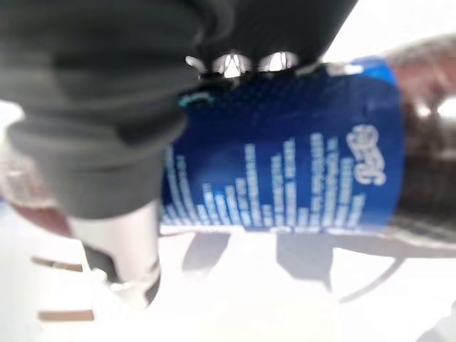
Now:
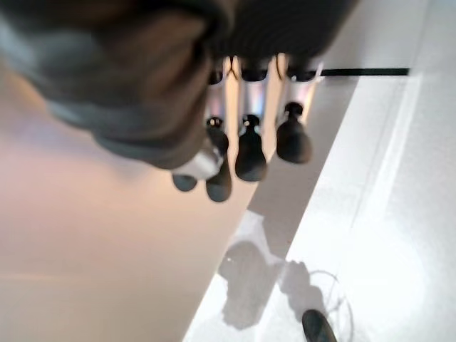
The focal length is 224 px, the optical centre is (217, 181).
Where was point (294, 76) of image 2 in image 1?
on the gripper
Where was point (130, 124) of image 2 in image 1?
on the gripper
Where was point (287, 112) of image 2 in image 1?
moved
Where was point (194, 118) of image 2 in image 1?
on the gripper
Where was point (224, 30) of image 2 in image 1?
on the gripper
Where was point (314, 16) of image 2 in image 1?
on the gripper
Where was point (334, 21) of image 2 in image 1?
on the gripper
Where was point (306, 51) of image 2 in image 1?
on the gripper
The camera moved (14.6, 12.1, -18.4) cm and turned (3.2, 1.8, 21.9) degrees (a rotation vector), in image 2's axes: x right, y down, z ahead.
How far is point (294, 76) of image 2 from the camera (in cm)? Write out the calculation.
In image 1: it moves with the camera, so can't triangulate
Depth by eye ≈ 11.3 cm
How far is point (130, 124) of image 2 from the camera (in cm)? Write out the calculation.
In image 1: it moves with the camera, so can't triangulate
Depth by eye ≈ 6.2 cm
